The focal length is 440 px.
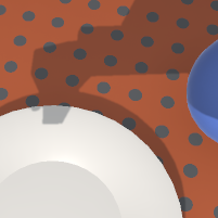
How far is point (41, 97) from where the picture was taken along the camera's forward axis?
0.28 metres

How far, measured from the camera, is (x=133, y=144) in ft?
0.84

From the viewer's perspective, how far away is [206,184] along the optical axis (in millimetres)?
264

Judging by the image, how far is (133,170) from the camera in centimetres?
25.2
